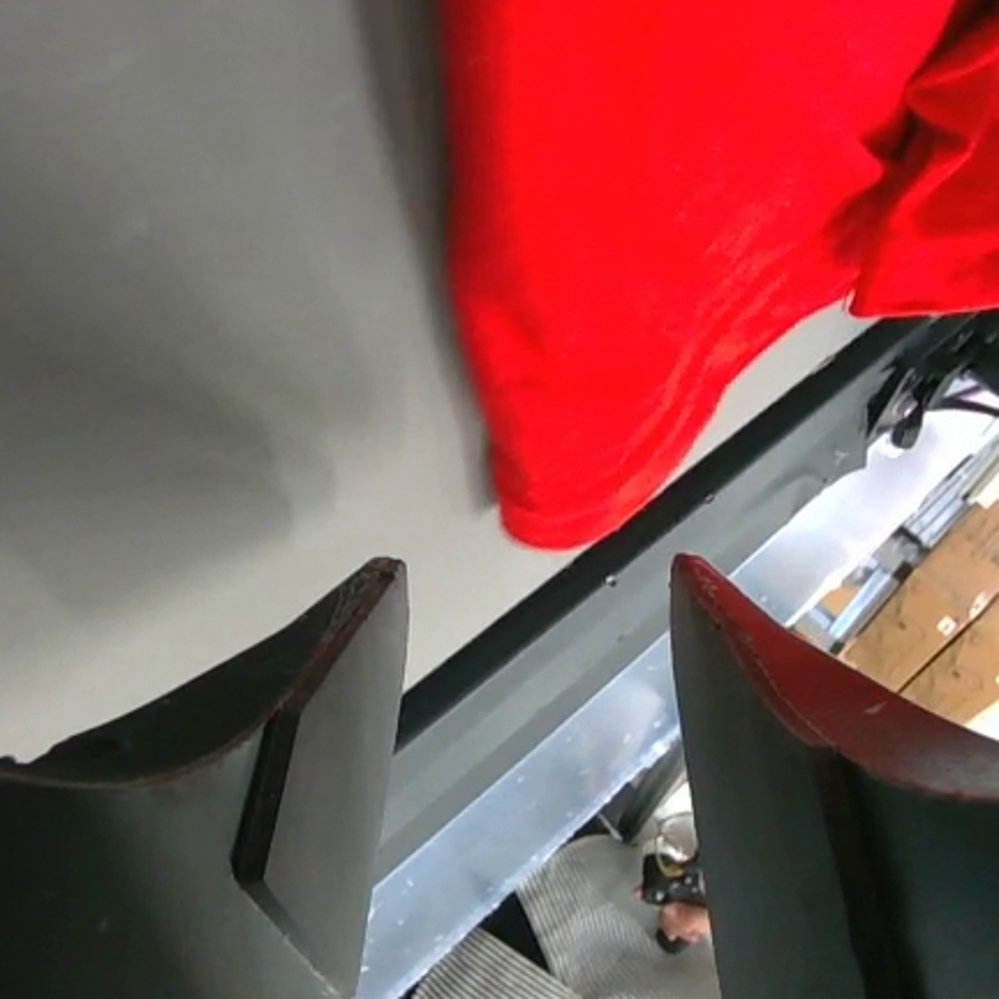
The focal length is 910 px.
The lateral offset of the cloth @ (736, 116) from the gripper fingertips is 33 mm right.
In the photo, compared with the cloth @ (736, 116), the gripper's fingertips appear lower.
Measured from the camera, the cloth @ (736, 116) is 151 mm away.
